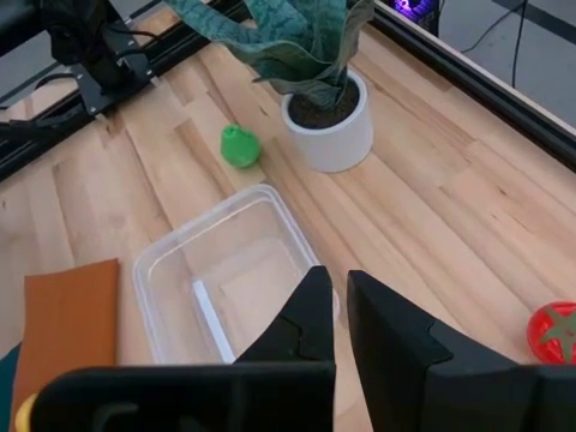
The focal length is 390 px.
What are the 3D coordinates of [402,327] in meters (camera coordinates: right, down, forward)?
(0.021, 0.020, 0.071)

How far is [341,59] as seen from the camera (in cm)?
33.1

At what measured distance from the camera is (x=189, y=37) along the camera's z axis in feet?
2.190

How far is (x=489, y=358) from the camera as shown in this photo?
0.061m

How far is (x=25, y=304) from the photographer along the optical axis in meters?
0.470

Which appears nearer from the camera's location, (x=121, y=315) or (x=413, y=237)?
(x=413, y=237)

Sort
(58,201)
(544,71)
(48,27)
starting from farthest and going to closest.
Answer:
(544,71)
(58,201)
(48,27)

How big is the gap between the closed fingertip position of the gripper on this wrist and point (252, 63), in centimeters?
26.1

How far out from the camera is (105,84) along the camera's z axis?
24.94 inches

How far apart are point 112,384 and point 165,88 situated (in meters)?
0.672

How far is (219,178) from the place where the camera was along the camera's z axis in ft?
1.685

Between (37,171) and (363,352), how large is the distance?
70.2cm

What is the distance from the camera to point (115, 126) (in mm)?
632

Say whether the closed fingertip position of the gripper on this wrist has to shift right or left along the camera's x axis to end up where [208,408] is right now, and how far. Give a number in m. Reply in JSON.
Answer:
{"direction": "left", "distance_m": 0.020}

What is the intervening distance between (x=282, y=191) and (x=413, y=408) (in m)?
0.420

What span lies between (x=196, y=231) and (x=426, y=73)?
350mm

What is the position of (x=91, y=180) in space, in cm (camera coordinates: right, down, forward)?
(-29.2, -5.3, 58.5)

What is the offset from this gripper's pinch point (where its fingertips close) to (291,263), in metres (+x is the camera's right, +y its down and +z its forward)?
(-0.009, 0.031, 0.313)

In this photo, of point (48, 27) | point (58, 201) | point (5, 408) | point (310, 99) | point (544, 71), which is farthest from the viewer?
point (544, 71)

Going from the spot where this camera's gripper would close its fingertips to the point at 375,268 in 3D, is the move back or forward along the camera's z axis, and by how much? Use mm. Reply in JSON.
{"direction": "forward", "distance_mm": 285}

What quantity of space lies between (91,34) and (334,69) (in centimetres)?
40.7

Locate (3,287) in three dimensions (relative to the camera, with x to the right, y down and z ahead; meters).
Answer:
(-0.388, 0.097, 0.532)

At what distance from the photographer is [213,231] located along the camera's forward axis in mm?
474

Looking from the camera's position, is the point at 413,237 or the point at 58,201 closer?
the point at 413,237

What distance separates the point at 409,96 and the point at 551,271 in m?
0.260

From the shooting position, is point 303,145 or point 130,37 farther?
point 130,37

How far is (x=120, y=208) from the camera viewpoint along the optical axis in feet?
1.771
